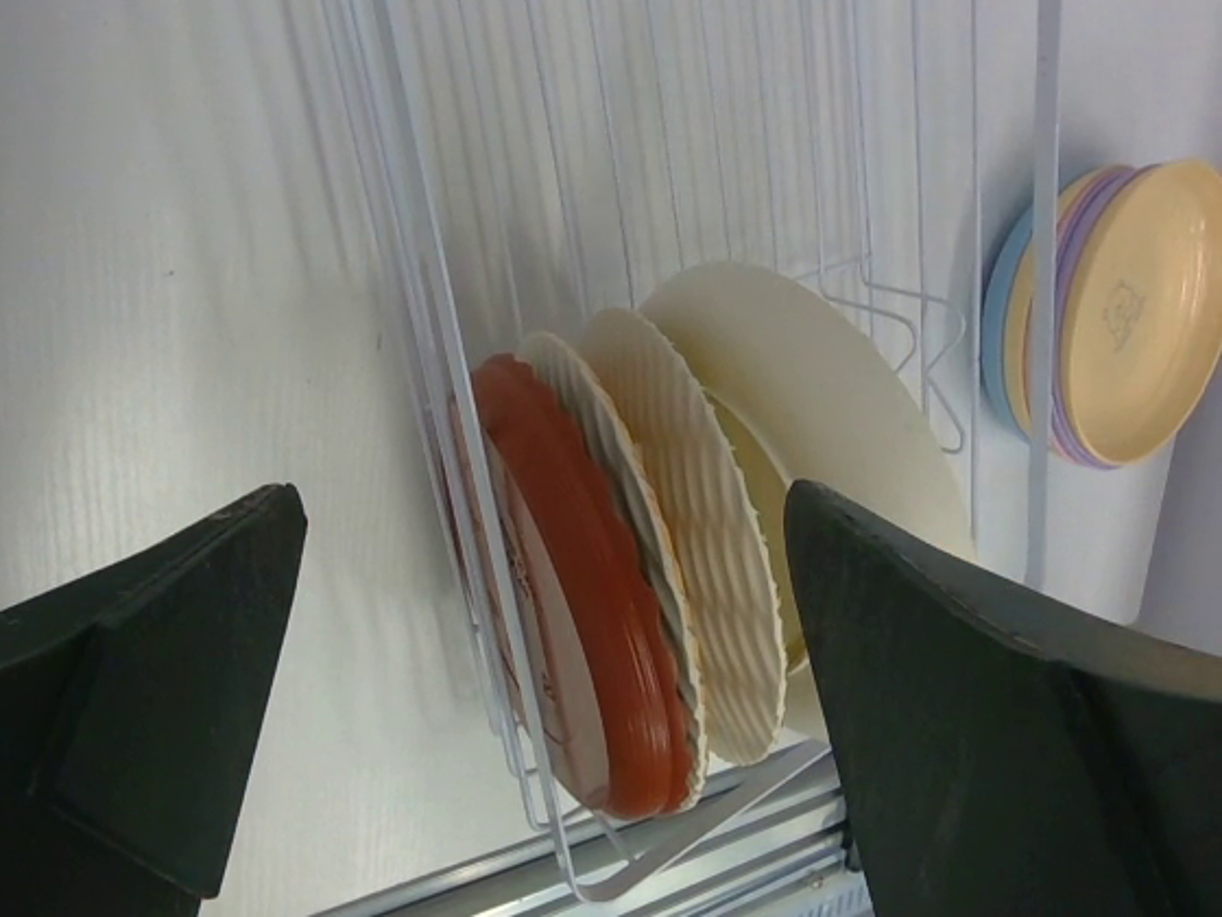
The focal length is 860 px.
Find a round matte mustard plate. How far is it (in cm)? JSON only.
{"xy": [1142, 319], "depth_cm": 56.3}
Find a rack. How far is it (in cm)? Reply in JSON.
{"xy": [614, 84], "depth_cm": 39.1}
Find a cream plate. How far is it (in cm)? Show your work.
Location: (662, 405)
Edge pixels: (628, 312), (772, 744)
Size in pixels = √((772 − 628)² + (744 − 312)²) = 455 px
Physical size ≈ 14.4 cm
Depth = focal length × physical size ÷ size in pixels = 860 × 14.4 ÷ 455 = 27.2 cm
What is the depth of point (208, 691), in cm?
11.4
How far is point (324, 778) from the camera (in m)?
0.389
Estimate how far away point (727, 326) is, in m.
0.286
